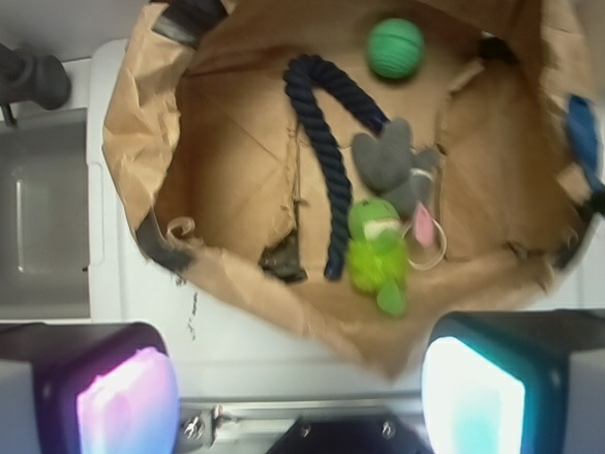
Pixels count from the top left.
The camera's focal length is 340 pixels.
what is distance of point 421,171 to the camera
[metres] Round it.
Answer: 0.22 m
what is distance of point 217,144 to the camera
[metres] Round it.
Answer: 0.26 m
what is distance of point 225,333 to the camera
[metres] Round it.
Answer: 0.26 m
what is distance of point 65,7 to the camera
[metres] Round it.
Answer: 0.22 m
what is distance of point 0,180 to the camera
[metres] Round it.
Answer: 0.32 m
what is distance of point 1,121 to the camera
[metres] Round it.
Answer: 0.29 m
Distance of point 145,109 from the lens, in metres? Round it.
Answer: 0.16 m
